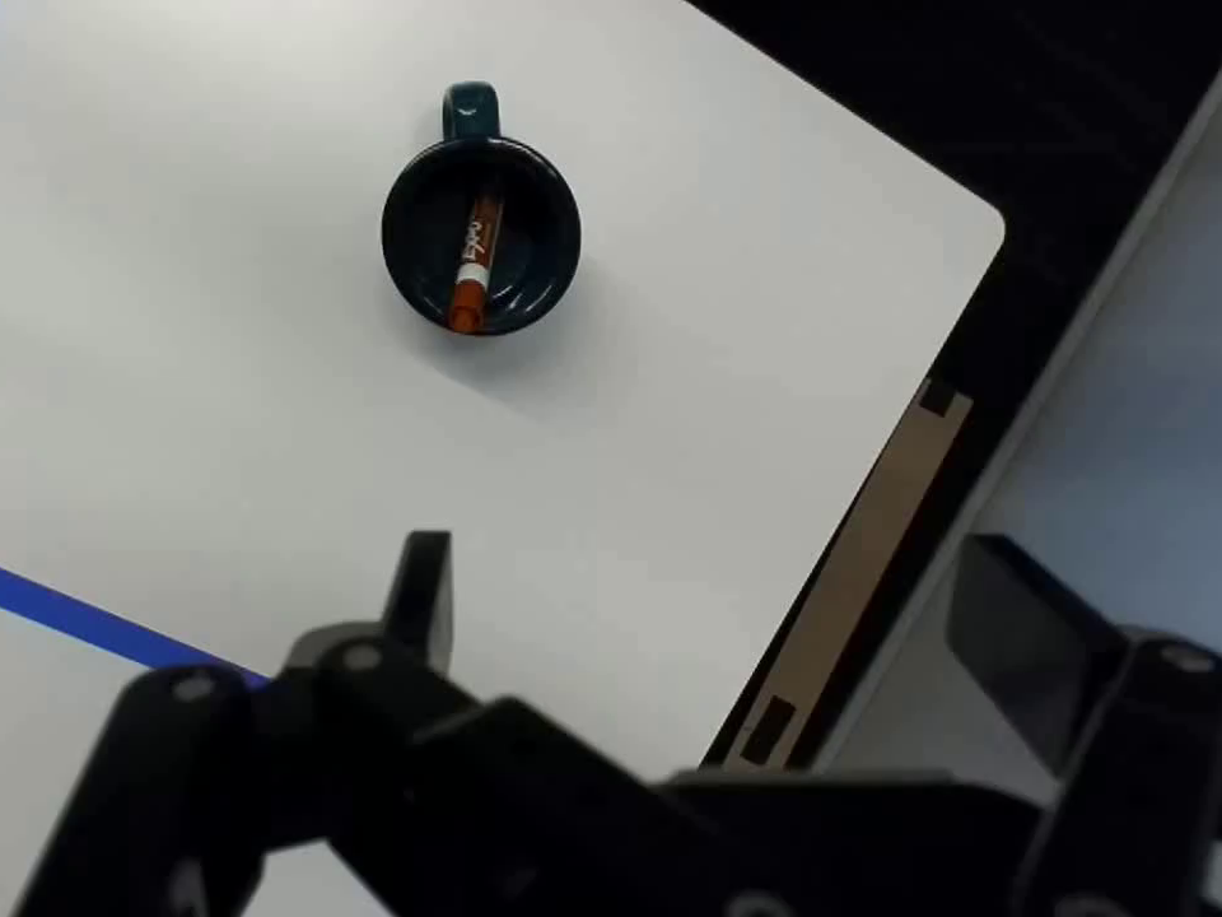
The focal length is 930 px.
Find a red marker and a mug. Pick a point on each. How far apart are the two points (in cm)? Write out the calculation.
Red marker: pixel (467, 307), depth ~ 47.4 cm
Mug: pixel (479, 161), depth ~ 48.7 cm
Offset in the image plane ~ 7.9 cm
Depth offset = 48.7 - 47.4 = 1.3 cm
Distance = sqrt(offset in the image plane**2 + depth offset**2) = sqrt(7.9**2 + 1.3**2) = 8.0 cm
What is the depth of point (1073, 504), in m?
1.396
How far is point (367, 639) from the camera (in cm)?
11.9
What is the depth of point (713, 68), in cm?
57.7
